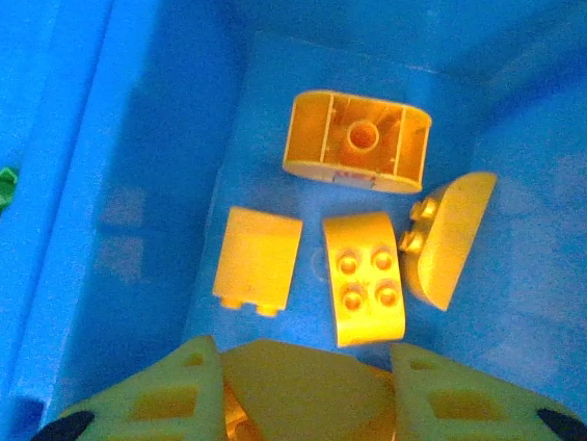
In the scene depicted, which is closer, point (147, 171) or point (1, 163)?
point (147, 171)

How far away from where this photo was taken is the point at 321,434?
7.2cm

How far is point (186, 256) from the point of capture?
0.580ft

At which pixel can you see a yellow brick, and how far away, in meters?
(295, 405), 0.078 meters

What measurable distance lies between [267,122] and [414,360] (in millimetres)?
153

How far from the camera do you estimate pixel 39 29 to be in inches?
8.23

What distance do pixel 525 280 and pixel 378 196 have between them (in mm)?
81

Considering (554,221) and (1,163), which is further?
(1,163)

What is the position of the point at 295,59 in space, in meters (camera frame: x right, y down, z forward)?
(0.001, -0.083, 0.208)

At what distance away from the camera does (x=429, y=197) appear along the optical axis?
0.192m

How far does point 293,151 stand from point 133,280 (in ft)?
0.286

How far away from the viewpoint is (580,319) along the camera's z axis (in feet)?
0.375

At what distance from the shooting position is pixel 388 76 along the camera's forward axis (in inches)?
8.17

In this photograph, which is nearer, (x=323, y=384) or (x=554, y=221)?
(x=323, y=384)

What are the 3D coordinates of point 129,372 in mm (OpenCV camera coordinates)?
(-55, 51, 137)

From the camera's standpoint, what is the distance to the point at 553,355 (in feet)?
0.399

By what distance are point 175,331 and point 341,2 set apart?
0.160 m

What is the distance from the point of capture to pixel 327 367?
92mm
